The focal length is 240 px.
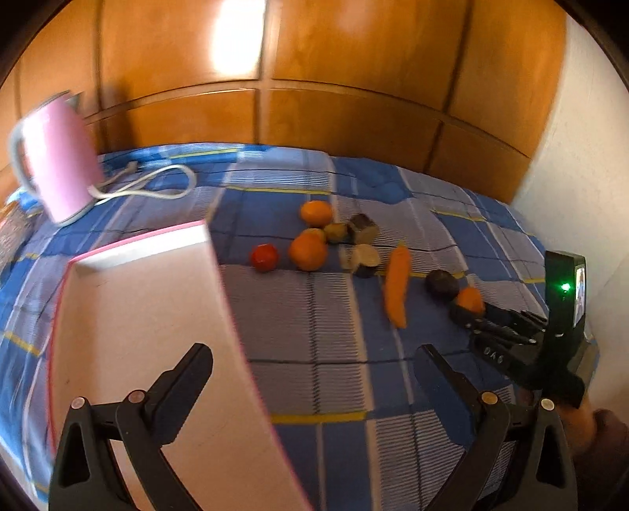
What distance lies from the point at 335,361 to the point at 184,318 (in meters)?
0.14

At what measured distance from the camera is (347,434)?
15.0 centimetres

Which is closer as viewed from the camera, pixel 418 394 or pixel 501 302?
pixel 418 394

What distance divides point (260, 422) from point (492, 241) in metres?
0.47

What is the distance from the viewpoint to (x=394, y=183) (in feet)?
1.25

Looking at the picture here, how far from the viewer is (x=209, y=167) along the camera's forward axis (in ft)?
1.25

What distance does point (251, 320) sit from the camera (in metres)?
0.21

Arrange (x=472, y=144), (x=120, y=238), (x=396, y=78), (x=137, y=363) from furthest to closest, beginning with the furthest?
1. (x=472, y=144)
2. (x=396, y=78)
3. (x=120, y=238)
4. (x=137, y=363)

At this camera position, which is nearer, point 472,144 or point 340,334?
point 340,334

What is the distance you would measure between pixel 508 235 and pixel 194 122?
2.281ft

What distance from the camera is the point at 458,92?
1.115 ft

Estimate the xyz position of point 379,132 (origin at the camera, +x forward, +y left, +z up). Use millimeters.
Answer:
(431, -140, 296)

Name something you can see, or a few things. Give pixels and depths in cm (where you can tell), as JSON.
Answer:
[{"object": "white cord", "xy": [157, 184]}, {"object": "pink electric kettle", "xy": [58, 157]}, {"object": "pink-rimmed white box", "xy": [149, 314], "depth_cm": 18.9}]

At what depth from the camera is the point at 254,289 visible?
23.2cm

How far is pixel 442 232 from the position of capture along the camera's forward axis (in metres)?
0.32

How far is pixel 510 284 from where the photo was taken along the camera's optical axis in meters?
0.29

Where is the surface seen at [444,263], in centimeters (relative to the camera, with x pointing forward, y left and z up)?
(29.4, -17.8, 1.4)

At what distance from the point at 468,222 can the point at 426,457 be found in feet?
1.33
